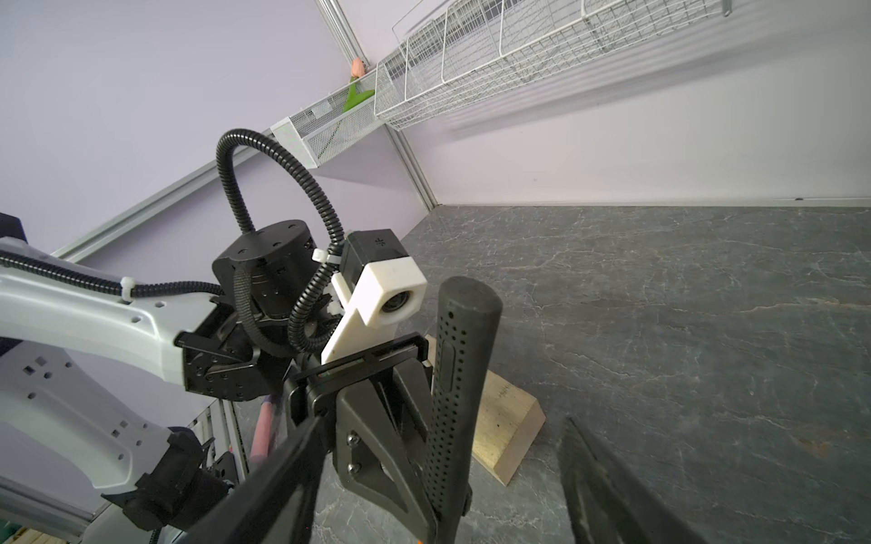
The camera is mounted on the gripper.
How far forward must the end effector still travel before its fingertips come level with the wooden block at 504,414 (mm)? Use a full sentence.
Answer:
The along-axis distance from the fingertips to the wooden block at 504,414 works out to 165 mm.
Which side of the fingers is the wooden block at 504,414 on, and how far over (mm)? Use a full sentence.
Answer:
The sideways correction needed to align the end effector with the wooden block at 504,414 is 69 mm right.
